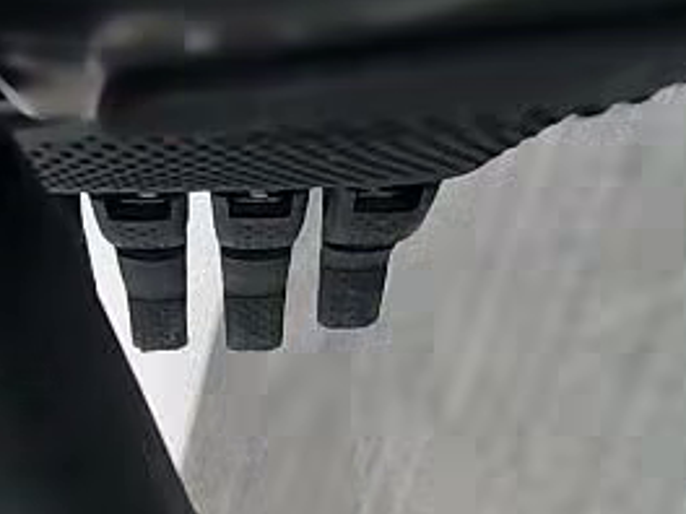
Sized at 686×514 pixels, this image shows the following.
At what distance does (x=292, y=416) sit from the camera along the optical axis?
3.524ft

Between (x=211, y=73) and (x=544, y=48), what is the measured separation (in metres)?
0.024

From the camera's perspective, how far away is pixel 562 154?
0.828 metres

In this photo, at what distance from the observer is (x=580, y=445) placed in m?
0.753

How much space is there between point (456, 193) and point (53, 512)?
2.907 ft

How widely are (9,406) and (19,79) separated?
23 millimetres

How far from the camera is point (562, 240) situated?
2.657ft

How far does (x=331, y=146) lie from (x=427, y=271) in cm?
85.1

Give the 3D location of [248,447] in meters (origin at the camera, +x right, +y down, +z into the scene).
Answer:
(-0.138, 0.285, 1.137)

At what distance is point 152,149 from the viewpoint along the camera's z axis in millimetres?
79

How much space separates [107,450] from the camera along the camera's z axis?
0.053 metres

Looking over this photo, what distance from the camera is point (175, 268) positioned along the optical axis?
0.494 feet

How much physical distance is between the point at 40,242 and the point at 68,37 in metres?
0.013

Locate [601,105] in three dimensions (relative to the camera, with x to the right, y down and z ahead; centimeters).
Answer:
(2.1, -1.2, 7.4)

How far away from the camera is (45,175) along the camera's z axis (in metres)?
0.082

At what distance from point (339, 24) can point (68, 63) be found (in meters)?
0.018

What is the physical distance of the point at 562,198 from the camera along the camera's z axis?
0.818m

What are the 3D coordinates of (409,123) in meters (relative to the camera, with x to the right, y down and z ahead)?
(0.005, -0.011, 0.072)
